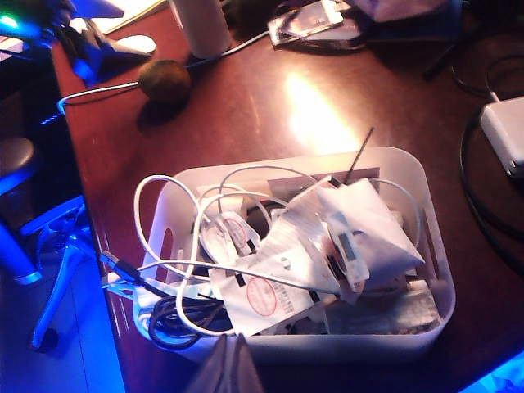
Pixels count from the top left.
fingers to the cluttered translucent box at (409, 171) how far
Measure in inches. Roughly is fine. Leave out the unit. -> 10
